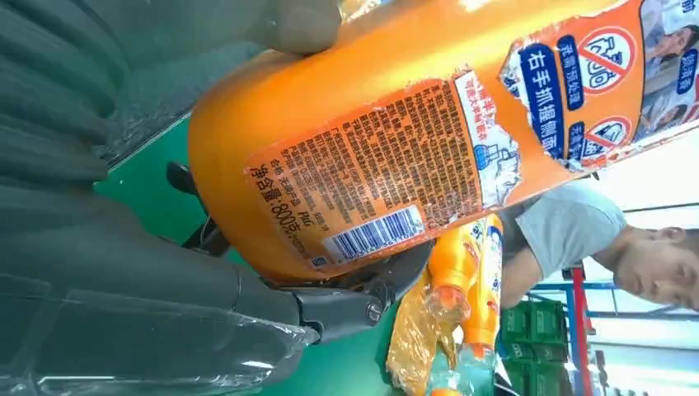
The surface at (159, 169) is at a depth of 0.237 m.
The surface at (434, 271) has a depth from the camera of 0.519 m.
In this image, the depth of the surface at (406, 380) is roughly 0.447 m.
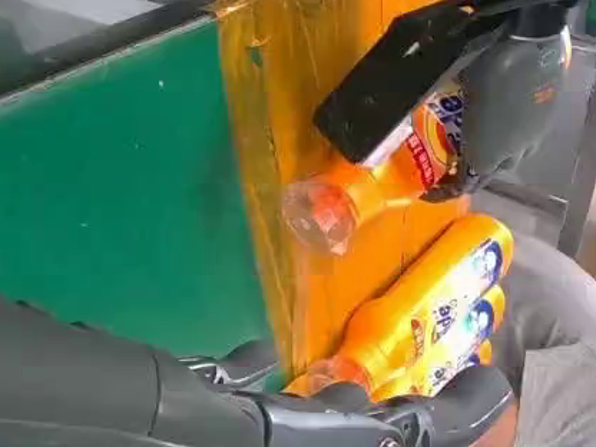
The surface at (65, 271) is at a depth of 0.354 m.
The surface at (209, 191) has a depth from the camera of 0.414 m.
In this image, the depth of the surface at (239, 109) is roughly 0.407 m.
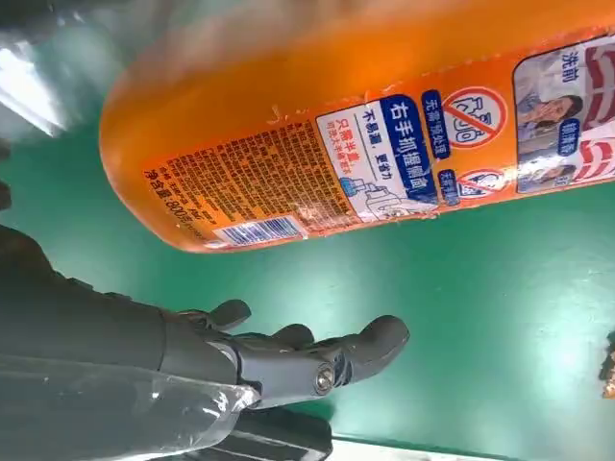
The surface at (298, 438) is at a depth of 0.645 m.
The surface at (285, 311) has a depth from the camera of 0.369 m.
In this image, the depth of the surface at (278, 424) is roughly 0.649 m.
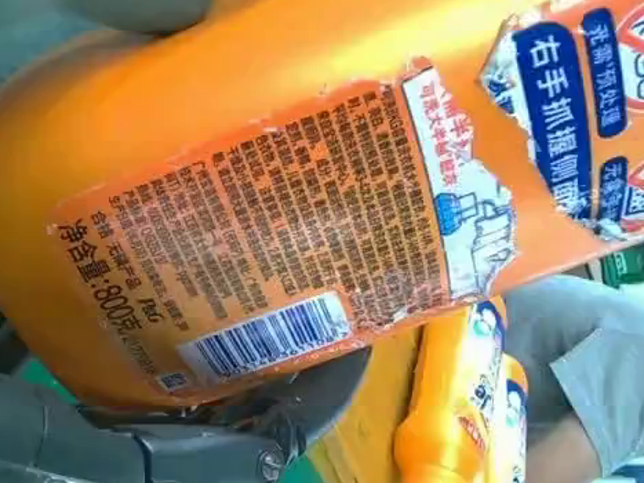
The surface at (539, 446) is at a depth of 0.739 m.
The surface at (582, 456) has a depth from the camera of 0.738 m.
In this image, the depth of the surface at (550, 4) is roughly 0.091 m.
